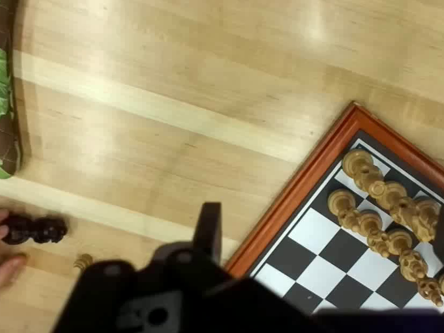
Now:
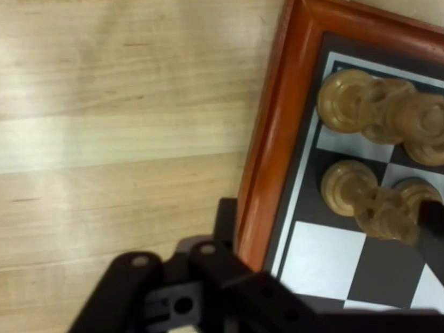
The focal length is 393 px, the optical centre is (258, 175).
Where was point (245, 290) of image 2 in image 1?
on the gripper
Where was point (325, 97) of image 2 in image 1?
[348, 158]
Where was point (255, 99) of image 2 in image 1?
[315, 143]
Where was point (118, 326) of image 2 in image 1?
on the gripper
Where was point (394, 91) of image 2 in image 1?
[373, 172]
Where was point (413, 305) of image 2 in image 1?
[348, 273]
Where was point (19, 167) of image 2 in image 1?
[195, 129]
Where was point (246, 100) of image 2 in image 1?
[311, 141]
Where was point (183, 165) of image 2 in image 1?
[269, 159]
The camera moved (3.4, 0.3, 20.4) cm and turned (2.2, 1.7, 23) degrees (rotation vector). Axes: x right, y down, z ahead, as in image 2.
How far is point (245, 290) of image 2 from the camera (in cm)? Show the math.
In image 1: it moves with the camera, so can't triangulate
Depth by eye ≈ 9.2 cm
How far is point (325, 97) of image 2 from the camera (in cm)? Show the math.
In image 1: (348, 158)
Lens distortion: small
Corrected for the turn = (348, 158) rotated by (-2.2, -1.7, -23) degrees = (325, 142)
Shift in y = 142 - 97 = 45 px
Pixels from centre = 142 - 175 = -33 px
Depth = (focal length × move down - pixels from centre × move ahead) / shift = (393 × 0.3 - (-33) × 20.4) / 45 = (117.9 - (-673.2)) / 45 = 791.1 / 45 = 17.6 cm
